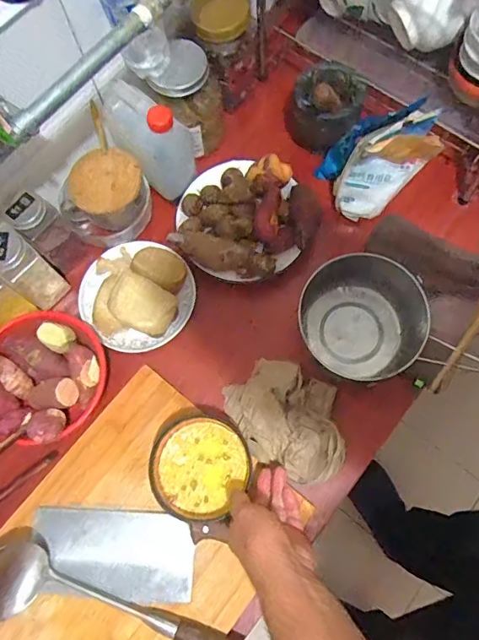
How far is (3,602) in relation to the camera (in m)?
0.583

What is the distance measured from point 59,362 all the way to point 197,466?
0.245 meters

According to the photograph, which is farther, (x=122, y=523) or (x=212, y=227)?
(x=212, y=227)

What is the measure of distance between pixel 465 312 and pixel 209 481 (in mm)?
435

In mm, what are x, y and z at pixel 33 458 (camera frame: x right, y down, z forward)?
(-312, 210, 735)

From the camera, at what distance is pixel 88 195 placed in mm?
695

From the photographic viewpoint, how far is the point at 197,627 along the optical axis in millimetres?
585

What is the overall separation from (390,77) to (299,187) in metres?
0.255

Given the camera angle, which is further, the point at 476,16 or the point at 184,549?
the point at 476,16

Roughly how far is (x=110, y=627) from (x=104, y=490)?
16.1 centimetres

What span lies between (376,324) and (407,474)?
2.542 ft

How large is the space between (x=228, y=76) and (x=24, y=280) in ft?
1.466

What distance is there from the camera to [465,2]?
0.693 metres

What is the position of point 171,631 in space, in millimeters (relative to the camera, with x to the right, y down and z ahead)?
(-80, 369, 576)

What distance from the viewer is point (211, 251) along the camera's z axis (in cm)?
70.9

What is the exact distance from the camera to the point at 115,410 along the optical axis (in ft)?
2.244

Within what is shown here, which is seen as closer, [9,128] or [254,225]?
[9,128]

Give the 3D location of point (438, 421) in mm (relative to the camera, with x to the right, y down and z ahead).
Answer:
(569, 290, 1389)

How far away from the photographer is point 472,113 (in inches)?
29.22

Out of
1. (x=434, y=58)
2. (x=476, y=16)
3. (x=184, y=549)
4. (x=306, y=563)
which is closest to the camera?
(x=306, y=563)

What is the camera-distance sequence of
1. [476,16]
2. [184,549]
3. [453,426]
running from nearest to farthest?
[184,549] < [476,16] < [453,426]

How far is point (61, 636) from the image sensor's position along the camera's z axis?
604mm

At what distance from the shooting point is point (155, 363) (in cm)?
71.8
